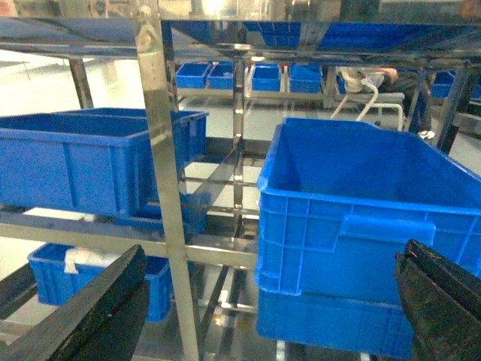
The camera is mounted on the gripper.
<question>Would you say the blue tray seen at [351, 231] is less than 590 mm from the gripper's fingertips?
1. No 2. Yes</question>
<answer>2</answer>
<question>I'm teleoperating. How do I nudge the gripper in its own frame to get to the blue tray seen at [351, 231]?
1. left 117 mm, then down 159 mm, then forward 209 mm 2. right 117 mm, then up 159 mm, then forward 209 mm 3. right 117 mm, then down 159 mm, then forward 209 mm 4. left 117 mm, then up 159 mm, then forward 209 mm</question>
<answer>3</answer>
